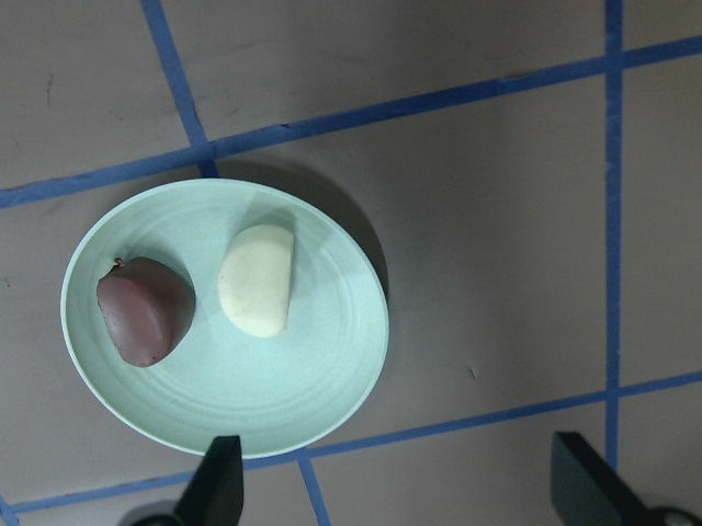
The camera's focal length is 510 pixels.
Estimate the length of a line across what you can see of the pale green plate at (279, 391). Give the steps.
Actual span ≈ 19.6 cm
Edge pixels: (61, 318), (387, 318)
Span in pixels = 387 - 61 = 326 px
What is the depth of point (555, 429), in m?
0.389
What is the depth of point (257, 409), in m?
0.360
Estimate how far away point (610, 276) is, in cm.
33.7
